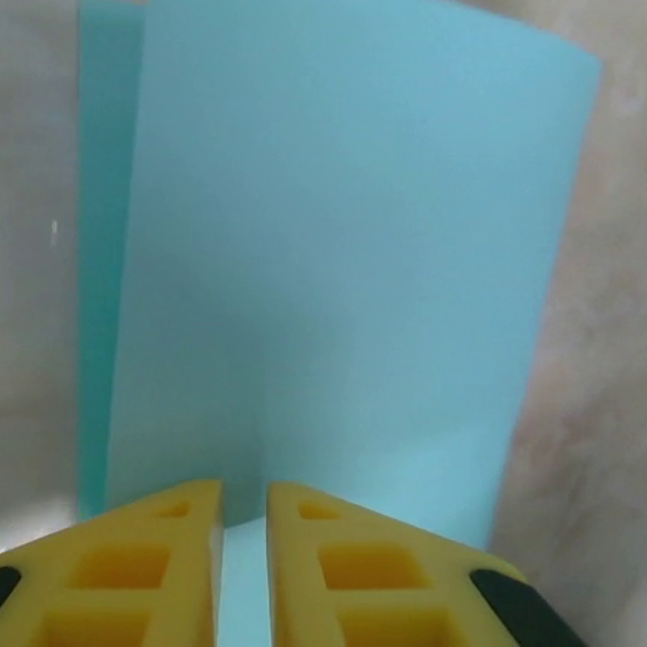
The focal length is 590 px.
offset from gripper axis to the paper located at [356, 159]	right by 17 mm, then up by 51 mm
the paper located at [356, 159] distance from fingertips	58 mm
